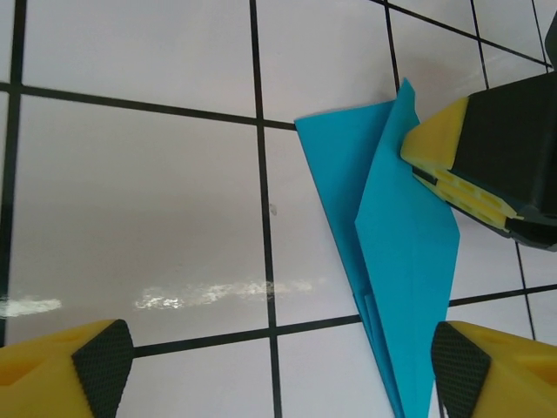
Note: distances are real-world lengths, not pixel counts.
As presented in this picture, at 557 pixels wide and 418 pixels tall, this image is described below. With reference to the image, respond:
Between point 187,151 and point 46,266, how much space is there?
2.74 inches

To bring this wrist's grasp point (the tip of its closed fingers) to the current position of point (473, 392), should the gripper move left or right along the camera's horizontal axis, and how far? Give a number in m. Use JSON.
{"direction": "right", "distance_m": 0.042}

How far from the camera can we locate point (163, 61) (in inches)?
6.08

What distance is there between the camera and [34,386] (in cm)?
6.1

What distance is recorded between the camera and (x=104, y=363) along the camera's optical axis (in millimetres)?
82

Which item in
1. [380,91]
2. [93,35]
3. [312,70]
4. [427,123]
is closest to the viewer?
[93,35]

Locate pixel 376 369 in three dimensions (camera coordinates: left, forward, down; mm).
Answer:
(-51, 176, 81)

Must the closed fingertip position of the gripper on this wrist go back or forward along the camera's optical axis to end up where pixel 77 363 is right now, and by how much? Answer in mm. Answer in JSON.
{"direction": "back", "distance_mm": 23}

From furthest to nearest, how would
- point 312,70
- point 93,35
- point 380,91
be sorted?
1. point 380,91
2. point 312,70
3. point 93,35

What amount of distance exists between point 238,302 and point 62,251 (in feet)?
0.23

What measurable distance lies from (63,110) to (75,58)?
23 mm

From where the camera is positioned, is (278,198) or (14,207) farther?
(278,198)

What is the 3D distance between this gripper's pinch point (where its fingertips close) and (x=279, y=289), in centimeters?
6.6

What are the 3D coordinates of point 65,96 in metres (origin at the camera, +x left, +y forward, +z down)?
(0.083, 0.134, -0.045)

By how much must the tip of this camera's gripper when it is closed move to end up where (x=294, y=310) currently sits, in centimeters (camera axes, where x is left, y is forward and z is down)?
(-0.7, 6.7, 1.2)

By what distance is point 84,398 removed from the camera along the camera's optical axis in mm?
74

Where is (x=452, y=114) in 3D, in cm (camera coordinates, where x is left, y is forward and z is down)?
(-8.1, 15.7, -4.4)

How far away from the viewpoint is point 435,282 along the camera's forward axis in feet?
0.67

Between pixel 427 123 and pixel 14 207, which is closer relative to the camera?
pixel 14 207

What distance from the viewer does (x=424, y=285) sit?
0.652ft

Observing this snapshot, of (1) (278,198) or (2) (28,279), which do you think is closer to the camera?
(2) (28,279)

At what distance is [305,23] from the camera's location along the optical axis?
196 millimetres

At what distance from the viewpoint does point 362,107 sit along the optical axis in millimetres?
203

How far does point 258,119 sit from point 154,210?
0.07m

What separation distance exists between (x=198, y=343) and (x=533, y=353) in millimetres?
112

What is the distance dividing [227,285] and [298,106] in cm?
10.0

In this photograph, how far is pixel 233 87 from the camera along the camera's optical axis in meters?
0.17
